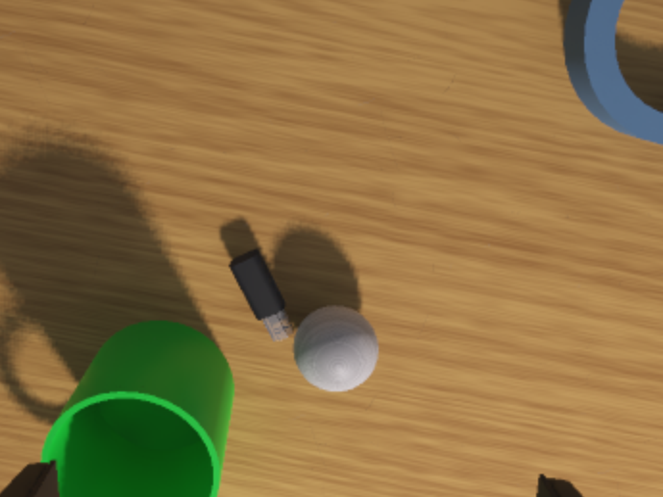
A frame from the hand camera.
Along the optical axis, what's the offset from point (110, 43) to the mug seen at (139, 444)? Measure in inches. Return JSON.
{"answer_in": 2.3}
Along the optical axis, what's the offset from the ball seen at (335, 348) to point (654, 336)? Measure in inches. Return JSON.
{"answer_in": 2.1}
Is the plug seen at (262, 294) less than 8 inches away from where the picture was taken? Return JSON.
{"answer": false}
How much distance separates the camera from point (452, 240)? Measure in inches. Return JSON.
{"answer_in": 14.3}
